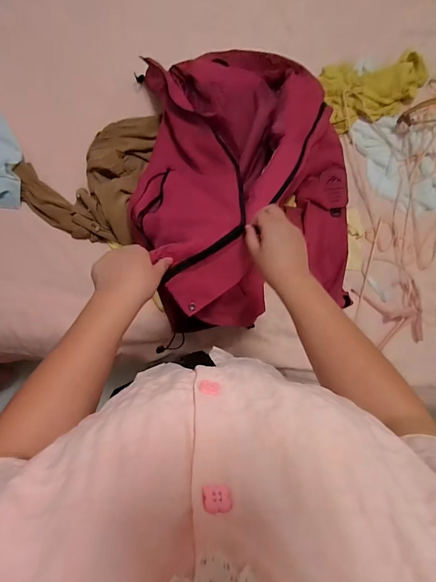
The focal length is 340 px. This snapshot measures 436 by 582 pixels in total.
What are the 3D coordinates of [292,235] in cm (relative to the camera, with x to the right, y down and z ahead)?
(9.5, -7.0, 43.5)

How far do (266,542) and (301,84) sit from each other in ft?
2.618

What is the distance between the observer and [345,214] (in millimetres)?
821

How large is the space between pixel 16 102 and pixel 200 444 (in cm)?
88.9

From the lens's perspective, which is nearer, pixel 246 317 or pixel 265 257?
pixel 265 257

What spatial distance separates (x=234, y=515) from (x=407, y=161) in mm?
892

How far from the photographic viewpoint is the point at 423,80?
2.753 feet

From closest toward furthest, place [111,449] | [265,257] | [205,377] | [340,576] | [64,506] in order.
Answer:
[340,576], [64,506], [111,449], [205,377], [265,257]

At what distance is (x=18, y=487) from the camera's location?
8.13 inches

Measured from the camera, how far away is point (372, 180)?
836 millimetres

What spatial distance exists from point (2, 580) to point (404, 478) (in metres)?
0.213

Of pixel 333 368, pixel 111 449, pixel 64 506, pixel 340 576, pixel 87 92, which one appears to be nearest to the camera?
pixel 340 576

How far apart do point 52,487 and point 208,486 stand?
0.303 feet

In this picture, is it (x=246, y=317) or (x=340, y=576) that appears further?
(x=246, y=317)

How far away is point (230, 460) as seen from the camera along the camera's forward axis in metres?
0.208

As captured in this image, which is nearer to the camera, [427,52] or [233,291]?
[233,291]

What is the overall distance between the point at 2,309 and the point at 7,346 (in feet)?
0.281

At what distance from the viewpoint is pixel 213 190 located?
2.062 feet

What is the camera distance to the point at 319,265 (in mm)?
791

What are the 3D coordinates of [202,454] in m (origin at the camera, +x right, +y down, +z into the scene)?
(-0.009, 0.100, 0.210)

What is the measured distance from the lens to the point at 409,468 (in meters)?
0.210

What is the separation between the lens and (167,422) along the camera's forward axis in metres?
0.227

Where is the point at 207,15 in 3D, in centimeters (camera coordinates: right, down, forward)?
(-2.6, -70.5, 87.9)
